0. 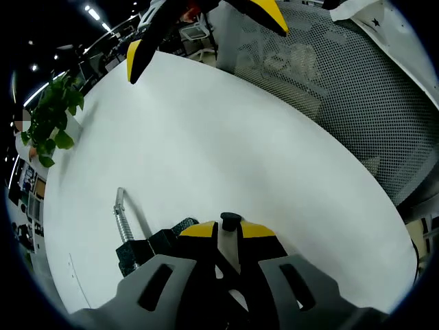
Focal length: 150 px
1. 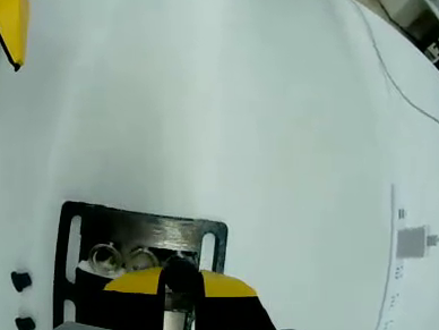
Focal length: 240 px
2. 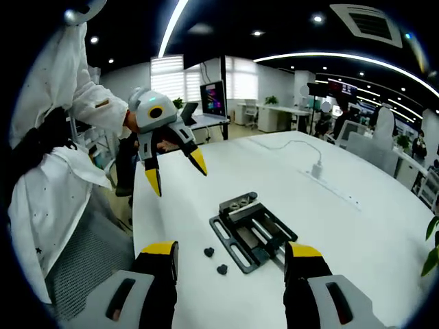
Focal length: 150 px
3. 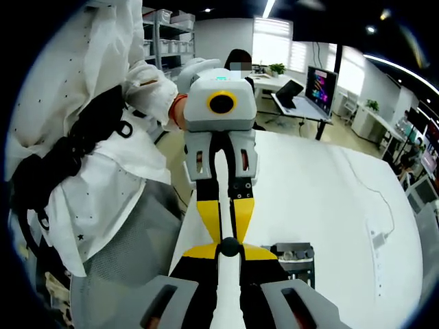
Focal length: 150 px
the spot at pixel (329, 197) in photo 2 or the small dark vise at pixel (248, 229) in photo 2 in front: the small dark vise at pixel (248, 229) in photo 2
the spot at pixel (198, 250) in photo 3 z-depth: 86 millimeters
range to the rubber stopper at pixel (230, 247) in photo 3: 114 millimeters
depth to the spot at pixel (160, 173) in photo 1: 194 millimeters
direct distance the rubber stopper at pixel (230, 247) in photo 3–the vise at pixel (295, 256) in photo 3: 193 millimeters
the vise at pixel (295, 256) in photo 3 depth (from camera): 223 millimeters
